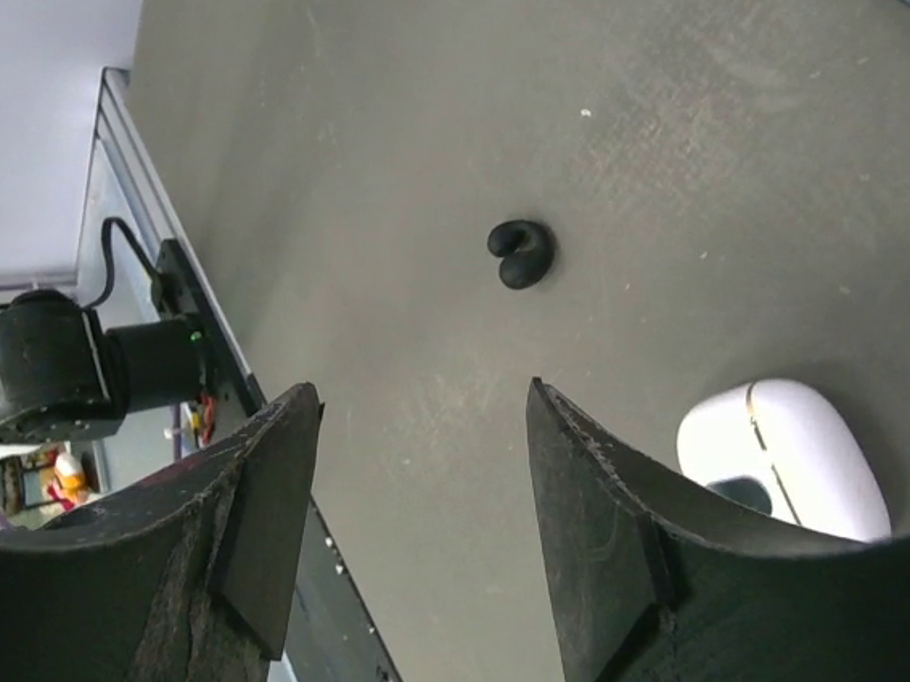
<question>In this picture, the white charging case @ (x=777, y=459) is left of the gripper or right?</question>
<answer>Right.</answer>
